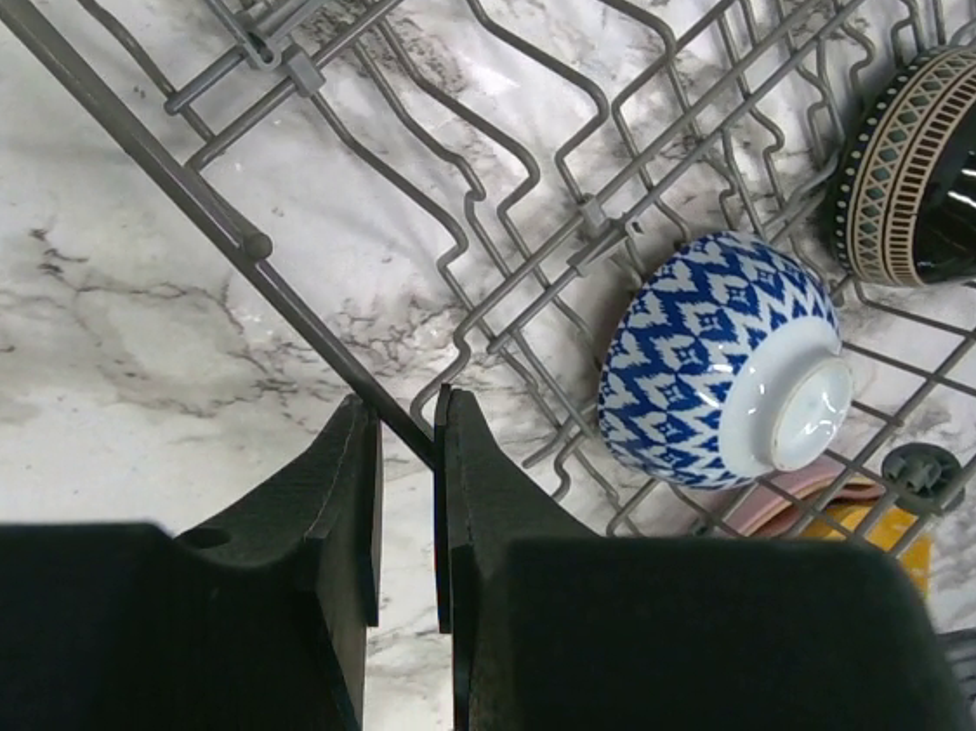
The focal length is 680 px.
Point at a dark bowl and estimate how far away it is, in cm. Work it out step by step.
Pixel: (910, 197)
Edges: (909, 65), (909, 285)
Size in pixels = 285 - 65 = 220 px
Actual size ≈ 9.6 cm
Distance = focal length · actual size / size in pixels = 680 · 9.6 / 220 = 29.7 cm
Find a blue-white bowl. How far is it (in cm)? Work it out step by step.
Pixel: (725, 384)
Edges: (686, 485), (779, 252)
Size in pixels = √((779 - 686)² + (485 - 252)²) = 251 px
Actual size ≈ 9.8 cm
Distance = focal length · actual size / size in pixels = 680 · 9.8 / 251 = 26.5 cm
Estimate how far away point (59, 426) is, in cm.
20.6
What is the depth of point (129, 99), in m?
0.184
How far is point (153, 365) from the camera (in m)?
0.213
